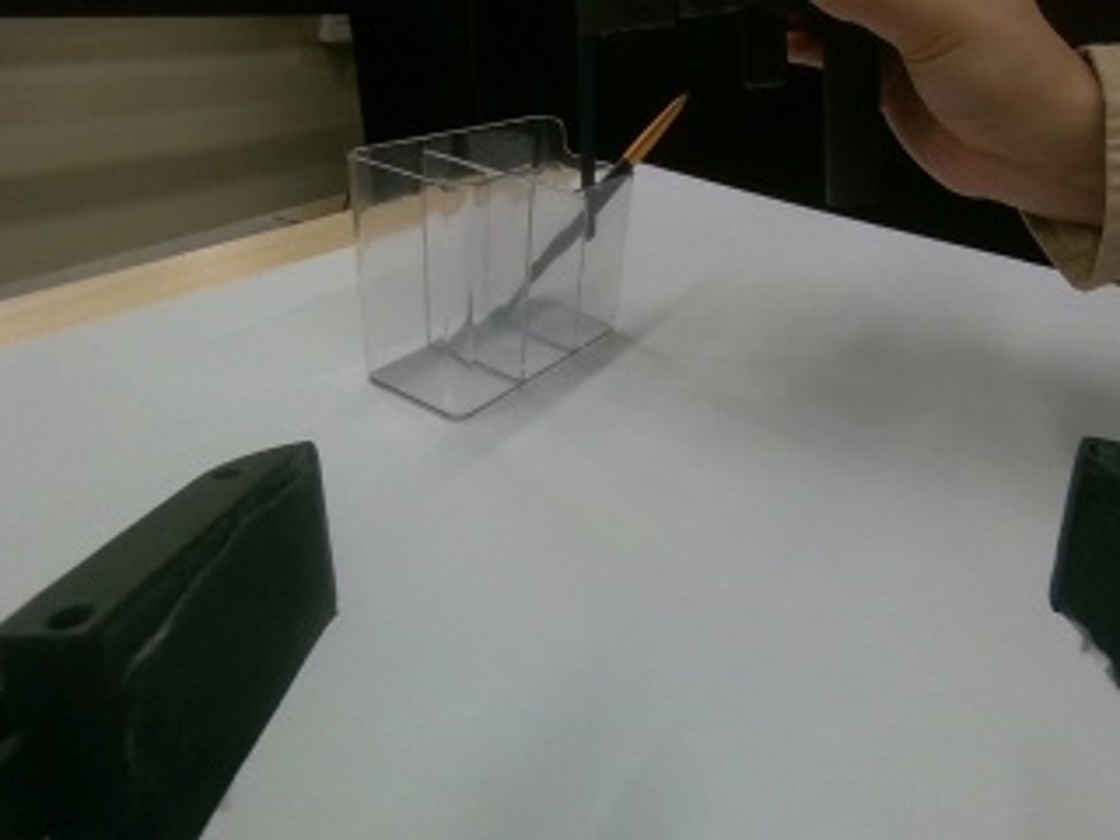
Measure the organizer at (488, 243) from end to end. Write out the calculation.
True span ≈ 12.6 cm
Endpoints: (484, 126), (511, 390)
Span in the image = sqrt((511 - 484)^2 + (390 - 126)^2) = 265 px
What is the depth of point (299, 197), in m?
1.719
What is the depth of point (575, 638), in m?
0.228
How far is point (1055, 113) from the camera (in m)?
0.273
